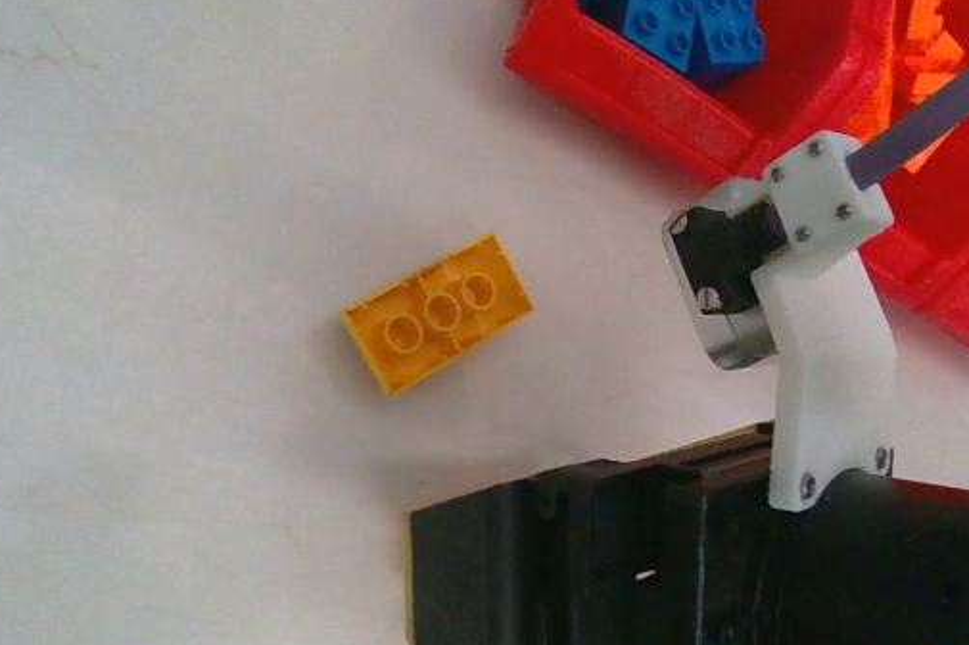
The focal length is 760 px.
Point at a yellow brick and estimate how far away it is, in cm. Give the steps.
Position in the image: (436, 313)
Endpoints: (416, 272), (461, 353)
Apparent size = sqrt((461 - 416)**2 + (353 - 272)**2) = 93 px
Physical size ~ 3.0 cm
Distance from the camera = focal length * physical size / apparent size = 760 * 3.0 / 93 = 24.5 cm
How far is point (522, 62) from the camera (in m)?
0.267
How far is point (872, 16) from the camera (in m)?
0.289
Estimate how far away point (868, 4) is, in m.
0.289
